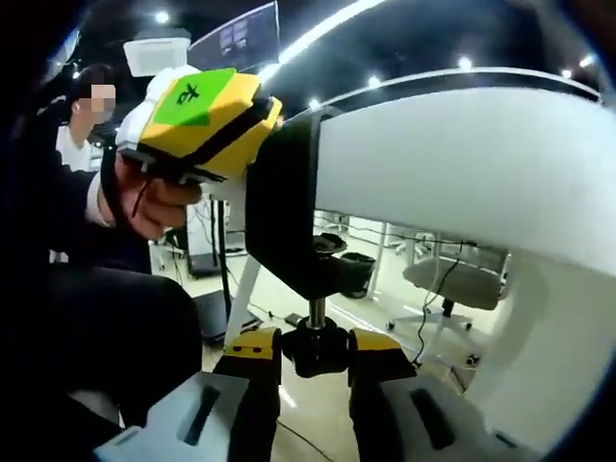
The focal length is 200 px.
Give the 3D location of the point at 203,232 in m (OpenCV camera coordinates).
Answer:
(-1.129, 0.010, 1.782)

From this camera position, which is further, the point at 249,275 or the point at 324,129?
the point at 249,275

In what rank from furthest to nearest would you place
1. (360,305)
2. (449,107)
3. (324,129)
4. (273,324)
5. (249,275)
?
1. (360,305)
2. (273,324)
3. (249,275)
4. (324,129)
5. (449,107)

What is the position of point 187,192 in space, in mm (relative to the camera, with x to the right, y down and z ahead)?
(-94, -28, 123)

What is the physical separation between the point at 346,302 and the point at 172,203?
1.39 m

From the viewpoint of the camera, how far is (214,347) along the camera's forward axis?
763 mm

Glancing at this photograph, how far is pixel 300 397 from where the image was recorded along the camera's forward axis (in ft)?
1.89

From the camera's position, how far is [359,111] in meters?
0.04

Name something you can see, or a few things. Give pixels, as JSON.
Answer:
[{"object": "bin", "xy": [354, 274]}, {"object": "monitor", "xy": [236, 37]}, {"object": "seated person", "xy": [77, 115]}]

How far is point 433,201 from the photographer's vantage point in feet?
0.10

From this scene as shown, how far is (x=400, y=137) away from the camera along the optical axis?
0.107ft

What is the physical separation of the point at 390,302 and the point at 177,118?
155.6cm

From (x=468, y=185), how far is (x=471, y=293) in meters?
0.87

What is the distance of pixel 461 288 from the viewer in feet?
2.10

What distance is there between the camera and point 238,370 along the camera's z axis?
0.06 m

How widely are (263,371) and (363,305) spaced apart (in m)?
1.39

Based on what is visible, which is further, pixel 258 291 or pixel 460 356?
pixel 258 291

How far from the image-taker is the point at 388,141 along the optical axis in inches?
1.37
